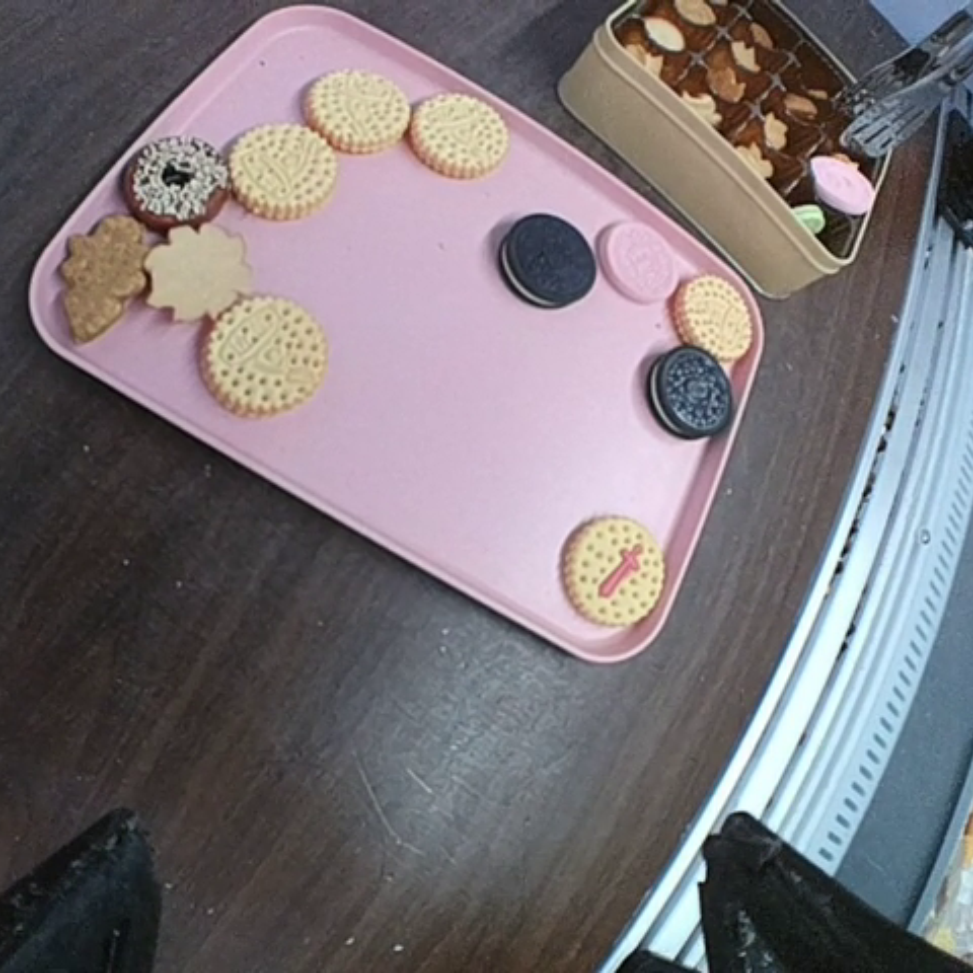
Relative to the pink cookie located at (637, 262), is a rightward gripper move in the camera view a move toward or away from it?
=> toward
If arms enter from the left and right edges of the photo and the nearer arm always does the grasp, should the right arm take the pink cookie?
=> yes
